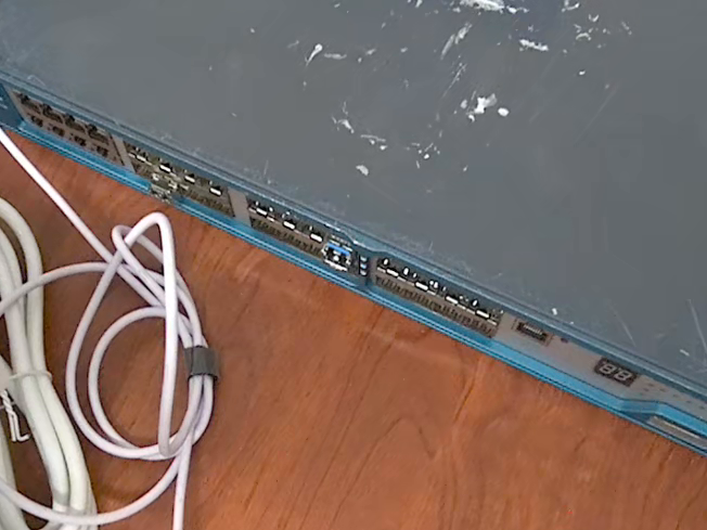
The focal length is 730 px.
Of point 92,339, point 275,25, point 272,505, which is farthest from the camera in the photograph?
point 275,25

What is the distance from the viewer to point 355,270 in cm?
34.2

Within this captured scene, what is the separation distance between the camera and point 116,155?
0.38m

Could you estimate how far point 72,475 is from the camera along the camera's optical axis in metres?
0.30

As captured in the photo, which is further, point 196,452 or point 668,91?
point 668,91

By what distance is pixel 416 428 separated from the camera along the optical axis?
1.070 ft

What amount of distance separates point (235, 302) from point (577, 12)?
0.680 ft

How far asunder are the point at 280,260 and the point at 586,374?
153mm

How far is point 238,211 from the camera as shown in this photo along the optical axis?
0.36 meters

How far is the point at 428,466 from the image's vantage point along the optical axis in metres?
0.32

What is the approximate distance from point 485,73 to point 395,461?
173mm

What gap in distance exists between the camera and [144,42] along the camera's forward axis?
380mm

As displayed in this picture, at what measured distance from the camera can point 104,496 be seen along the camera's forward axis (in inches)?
12.25

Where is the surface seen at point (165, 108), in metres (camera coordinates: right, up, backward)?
(-0.091, 0.066, -0.359)

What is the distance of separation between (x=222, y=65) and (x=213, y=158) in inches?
2.03

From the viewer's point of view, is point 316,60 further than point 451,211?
Yes

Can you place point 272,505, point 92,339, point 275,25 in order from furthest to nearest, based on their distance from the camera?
1. point 275,25
2. point 92,339
3. point 272,505

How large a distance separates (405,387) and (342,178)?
9.2 cm

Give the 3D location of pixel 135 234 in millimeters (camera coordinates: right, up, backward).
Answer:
(-106, 12, -353)

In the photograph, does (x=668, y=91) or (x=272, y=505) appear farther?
(x=668, y=91)

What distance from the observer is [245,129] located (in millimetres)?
353

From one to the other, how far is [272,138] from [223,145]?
23 mm

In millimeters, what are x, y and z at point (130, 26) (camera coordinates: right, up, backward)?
(-114, 108, -386)
